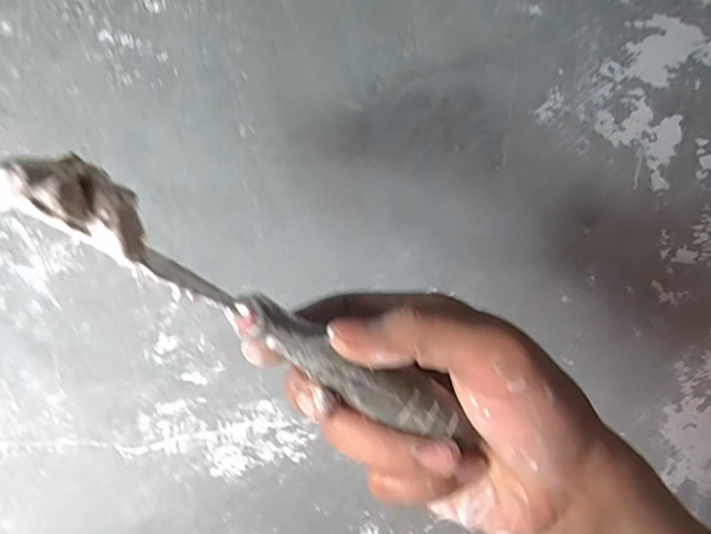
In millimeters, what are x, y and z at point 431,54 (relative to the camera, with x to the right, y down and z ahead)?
(47, -130, 323)

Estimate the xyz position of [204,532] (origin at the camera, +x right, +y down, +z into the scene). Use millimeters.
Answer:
(-117, 207, 428)

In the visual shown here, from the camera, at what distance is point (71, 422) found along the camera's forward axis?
1.250 ft

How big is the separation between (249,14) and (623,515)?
31.5 cm

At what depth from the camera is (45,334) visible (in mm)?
359

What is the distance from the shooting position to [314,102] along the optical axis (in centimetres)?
32.2

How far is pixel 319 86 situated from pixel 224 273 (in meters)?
0.134

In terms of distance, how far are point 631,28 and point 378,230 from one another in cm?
20.9

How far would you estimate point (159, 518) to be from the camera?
41.8 centimetres

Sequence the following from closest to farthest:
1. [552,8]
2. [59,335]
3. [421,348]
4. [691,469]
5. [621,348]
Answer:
[421,348] → [552,8] → [59,335] → [621,348] → [691,469]

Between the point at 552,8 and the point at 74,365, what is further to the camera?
the point at 74,365

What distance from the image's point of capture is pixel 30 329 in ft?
1.170

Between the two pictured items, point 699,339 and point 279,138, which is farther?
point 699,339

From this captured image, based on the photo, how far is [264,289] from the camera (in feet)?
1.194

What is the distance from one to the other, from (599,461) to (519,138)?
21.5 cm

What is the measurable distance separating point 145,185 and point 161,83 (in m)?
0.061

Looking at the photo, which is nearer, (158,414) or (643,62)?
(643,62)

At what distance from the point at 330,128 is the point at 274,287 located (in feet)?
0.367

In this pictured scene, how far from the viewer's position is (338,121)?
12.86 inches

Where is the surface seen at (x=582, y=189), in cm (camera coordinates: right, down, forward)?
(16.1, -5.5, 36.6)

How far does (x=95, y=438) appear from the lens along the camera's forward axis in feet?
1.273

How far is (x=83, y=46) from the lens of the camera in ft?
0.997

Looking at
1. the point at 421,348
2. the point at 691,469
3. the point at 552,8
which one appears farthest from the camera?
the point at 691,469
